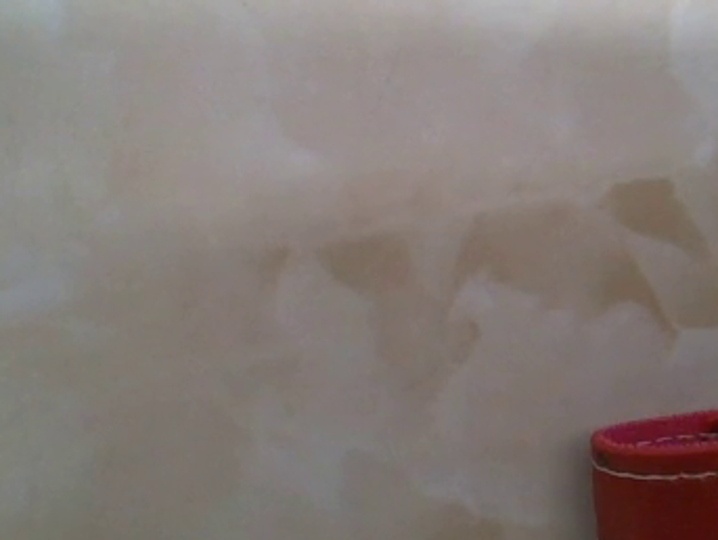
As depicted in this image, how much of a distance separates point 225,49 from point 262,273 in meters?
0.025

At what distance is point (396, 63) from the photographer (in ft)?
0.316

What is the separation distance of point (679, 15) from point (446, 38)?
30 mm

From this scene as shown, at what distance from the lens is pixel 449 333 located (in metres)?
0.100

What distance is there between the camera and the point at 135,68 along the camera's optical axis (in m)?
0.092

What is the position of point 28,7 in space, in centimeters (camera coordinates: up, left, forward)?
(2.8, 3.5, 9.0)

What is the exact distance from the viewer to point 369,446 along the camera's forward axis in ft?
0.326

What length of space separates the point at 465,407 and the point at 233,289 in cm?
3.2

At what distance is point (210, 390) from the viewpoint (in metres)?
0.096

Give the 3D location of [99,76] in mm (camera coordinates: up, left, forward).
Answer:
(21, 28, 91)

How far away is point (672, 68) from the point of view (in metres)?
0.102

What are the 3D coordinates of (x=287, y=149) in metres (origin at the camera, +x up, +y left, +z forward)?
(0.014, 0.008, 0.095)

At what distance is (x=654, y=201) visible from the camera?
10.3 cm

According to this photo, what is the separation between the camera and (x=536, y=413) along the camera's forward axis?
102 mm

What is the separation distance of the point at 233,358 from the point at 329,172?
0.95 inches

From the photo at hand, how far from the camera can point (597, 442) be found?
0.325 feet

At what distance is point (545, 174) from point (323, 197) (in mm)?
27

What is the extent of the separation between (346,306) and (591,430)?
0.036m
